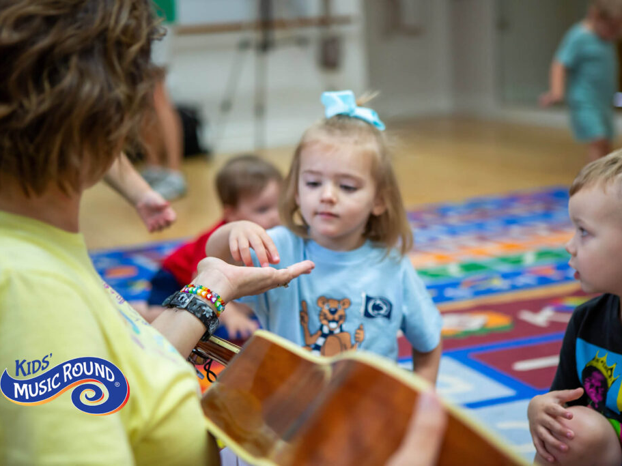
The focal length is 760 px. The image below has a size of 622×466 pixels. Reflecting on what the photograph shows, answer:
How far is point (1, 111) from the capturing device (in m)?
0.64

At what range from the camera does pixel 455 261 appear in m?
2.93

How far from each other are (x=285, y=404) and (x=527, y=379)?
121cm

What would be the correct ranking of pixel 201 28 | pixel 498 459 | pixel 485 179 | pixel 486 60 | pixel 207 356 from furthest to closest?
pixel 486 60
pixel 201 28
pixel 485 179
pixel 207 356
pixel 498 459

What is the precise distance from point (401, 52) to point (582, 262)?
759 cm

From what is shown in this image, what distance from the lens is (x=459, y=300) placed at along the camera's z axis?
2.47 m

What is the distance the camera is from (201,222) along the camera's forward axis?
3817mm

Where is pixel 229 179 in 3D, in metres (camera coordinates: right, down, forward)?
(-0.24, -0.16, 2.24)

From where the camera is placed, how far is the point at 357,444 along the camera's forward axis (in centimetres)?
63

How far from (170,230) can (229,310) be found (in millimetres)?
1849

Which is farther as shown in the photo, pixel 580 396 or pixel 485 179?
pixel 485 179

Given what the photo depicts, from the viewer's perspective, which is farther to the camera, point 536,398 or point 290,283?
point 290,283

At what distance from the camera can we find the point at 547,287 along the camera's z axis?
2.53 m

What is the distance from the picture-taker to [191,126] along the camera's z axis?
5895 mm

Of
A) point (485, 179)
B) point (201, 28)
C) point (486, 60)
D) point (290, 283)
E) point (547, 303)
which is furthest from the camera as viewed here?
point (486, 60)

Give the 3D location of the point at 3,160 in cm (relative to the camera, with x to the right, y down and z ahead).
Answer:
(-27, -6, 68)

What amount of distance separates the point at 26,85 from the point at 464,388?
53.8 inches

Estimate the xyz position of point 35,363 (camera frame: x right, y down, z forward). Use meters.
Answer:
(-0.24, 0.11, 0.66)

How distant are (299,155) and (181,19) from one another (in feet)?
16.6

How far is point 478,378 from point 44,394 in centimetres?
135

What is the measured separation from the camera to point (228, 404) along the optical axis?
0.79 metres

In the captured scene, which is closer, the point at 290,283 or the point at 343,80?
the point at 290,283

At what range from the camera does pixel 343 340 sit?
1.47 meters
